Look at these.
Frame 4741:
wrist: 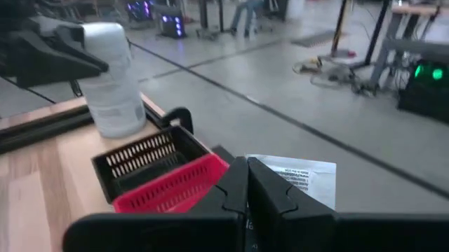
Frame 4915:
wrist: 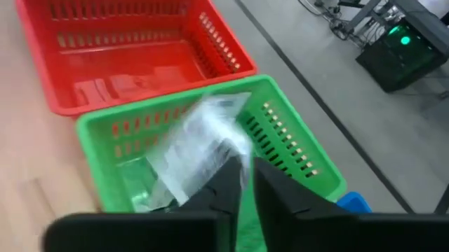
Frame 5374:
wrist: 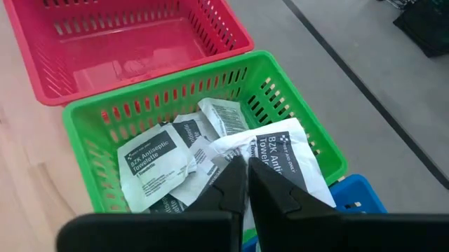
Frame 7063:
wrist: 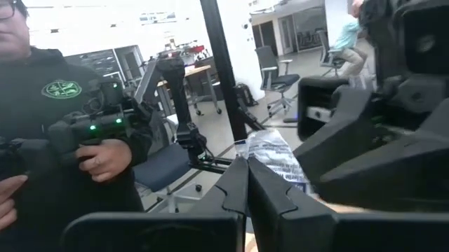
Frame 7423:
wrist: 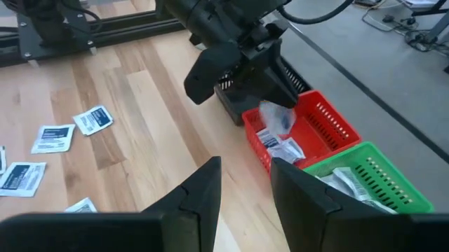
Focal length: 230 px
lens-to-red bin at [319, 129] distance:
40cm
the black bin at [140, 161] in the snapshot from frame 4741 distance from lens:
40cm
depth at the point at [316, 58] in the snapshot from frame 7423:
198cm
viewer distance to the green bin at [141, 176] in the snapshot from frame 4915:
18cm
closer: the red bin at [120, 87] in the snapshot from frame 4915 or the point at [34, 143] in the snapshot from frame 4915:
The point at [34, 143] in the snapshot from frame 4915
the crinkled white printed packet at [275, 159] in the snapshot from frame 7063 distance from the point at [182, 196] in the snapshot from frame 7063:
193cm
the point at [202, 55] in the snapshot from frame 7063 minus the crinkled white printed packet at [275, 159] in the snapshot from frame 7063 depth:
432cm
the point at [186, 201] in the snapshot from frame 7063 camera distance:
189cm
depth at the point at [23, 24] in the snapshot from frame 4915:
14cm
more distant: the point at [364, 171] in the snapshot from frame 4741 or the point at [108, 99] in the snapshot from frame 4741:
The point at [364, 171] in the snapshot from frame 4741
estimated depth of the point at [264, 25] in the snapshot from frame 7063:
451cm
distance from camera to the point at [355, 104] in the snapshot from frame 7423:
169cm
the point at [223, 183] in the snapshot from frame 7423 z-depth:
34cm
